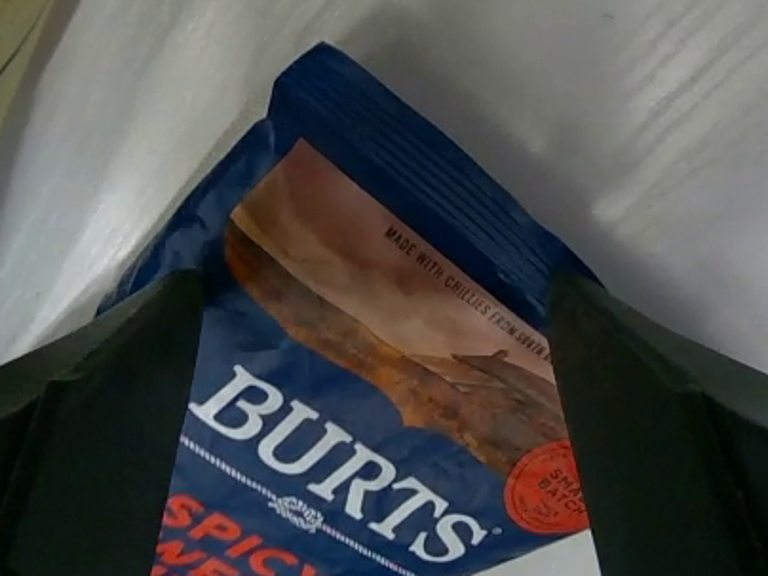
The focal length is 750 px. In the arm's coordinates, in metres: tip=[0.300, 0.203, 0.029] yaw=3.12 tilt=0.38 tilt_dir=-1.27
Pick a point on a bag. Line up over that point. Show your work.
Bag: pixel (377, 457)
Going straight down, the gripper lands at: (369, 287)
Error right in the image ~ 0.002 m
Error up in the image ~ -0.045 m
Image right, in the arm's axes = (cos(yaw), sin(yaw)) = (cos(3.12), sin(3.12)) = (-1.000, 0.022)
Image up, in the arm's axes = (-sin(yaw), cos(yaw)) = (-0.022, -1.000)
Move = error right * image right + error up * image up = 0.002 * (-1.000, 0.022) + (-0.045) * (-0.022, -1.000) = (-0.001, 0.045) m
Goal = tip + move = (0.300, 0.203) + (-0.001, 0.045) = (0.299, 0.248) m
Length of the move = sqrt((-0.001)**2 + 0.045**2) = 0.045 m
Lined up to begin with (within 0.02 m)? 0.045 >= 0.02, so no
